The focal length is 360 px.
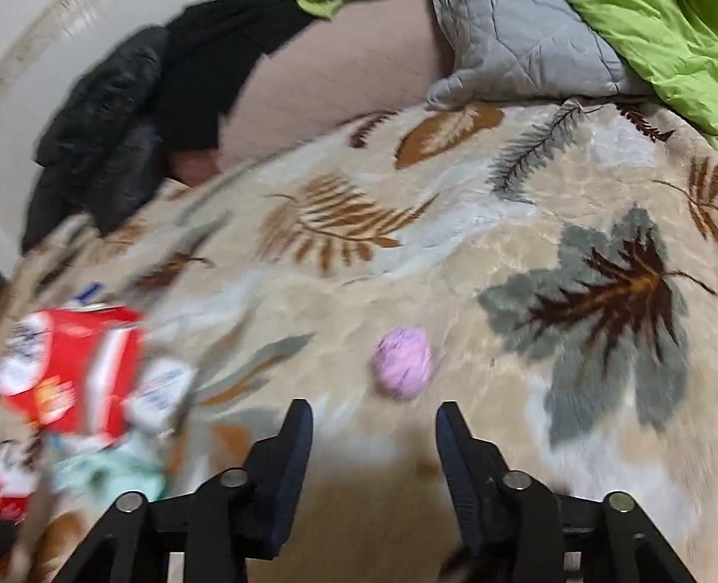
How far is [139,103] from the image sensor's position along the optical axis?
0.46m

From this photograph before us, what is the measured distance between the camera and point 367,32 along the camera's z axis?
1.452 feet

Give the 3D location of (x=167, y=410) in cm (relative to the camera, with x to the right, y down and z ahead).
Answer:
(-11.7, 7.0, 18.9)

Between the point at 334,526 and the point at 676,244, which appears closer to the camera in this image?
the point at 334,526

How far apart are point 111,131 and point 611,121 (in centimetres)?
68.2

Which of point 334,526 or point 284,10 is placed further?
point 284,10

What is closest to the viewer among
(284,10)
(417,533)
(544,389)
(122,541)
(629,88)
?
(122,541)

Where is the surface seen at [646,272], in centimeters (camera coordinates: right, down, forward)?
(16.1, -1.4, 15.7)

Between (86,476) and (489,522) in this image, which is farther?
(86,476)

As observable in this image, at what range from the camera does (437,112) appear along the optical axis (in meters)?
0.40

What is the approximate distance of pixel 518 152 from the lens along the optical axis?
0.28 meters

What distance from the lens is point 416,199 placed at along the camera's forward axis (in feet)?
0.87

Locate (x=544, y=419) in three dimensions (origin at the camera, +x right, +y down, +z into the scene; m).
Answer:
(0.076, 0.051, 0.127)

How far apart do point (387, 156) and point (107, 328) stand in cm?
28.7

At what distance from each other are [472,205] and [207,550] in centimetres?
24.3

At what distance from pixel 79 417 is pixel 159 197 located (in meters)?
0.45

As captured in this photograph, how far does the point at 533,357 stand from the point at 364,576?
0.12 meters

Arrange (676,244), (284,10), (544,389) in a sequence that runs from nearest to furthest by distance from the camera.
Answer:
(544,389), (676,244), (284,10)

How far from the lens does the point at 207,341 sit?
22.4cm

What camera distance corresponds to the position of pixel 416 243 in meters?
0.23

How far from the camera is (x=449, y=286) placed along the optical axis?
19.3 cm

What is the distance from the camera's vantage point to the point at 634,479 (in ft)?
0.31

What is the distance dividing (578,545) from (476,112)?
0.42m
